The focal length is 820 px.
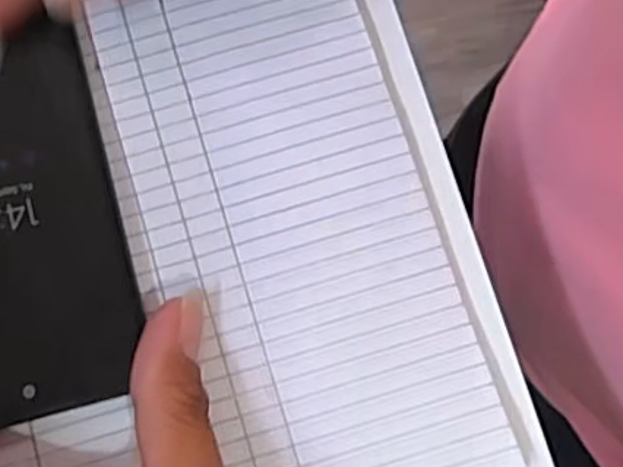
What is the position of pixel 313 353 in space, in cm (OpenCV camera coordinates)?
(0.0, 3.6, 24.8)

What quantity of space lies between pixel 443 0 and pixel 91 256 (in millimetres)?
1272

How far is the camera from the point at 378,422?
246 mm

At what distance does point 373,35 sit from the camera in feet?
0.88

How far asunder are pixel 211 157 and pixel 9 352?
8.5 cm

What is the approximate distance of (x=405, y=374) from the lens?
25.0 centimetres

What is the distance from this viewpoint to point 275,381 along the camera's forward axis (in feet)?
0.80

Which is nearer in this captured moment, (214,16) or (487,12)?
(214,16)

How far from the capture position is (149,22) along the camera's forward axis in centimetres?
26.2

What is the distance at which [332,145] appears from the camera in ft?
0.85

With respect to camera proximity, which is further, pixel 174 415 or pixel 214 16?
pixel 214 16

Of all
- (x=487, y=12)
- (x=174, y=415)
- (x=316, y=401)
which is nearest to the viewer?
(x=174, y=415)

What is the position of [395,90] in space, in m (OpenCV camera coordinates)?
(0.027, -0.046, 0.267)

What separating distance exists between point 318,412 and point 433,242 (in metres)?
0.06

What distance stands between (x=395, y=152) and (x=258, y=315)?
67mm

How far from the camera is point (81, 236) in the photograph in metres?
0.24

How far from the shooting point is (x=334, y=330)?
0.25 m

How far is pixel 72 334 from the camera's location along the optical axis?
236 mm

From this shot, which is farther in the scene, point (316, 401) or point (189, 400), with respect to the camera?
point (316, 401)

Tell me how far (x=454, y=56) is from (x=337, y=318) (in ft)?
4.04

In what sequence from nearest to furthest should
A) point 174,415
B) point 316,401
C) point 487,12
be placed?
1. point 174,415
2. point 316,401
3. point 487,12

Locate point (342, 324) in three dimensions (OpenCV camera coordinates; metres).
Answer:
(0.009, 0.027, 0.251)

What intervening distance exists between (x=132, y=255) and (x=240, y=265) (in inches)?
1.33
